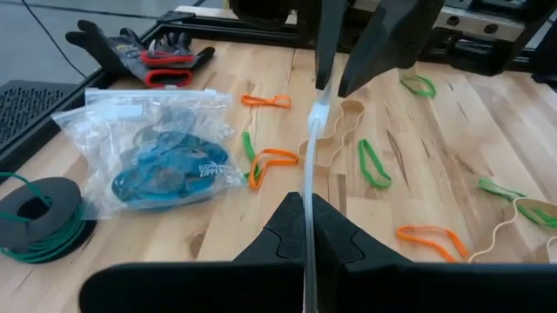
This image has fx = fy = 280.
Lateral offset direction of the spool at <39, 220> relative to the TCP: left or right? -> left
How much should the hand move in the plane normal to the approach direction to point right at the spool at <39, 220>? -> left: 20.8 cm, down: 7.0 cm
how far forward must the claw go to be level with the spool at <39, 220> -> 10.0 cm
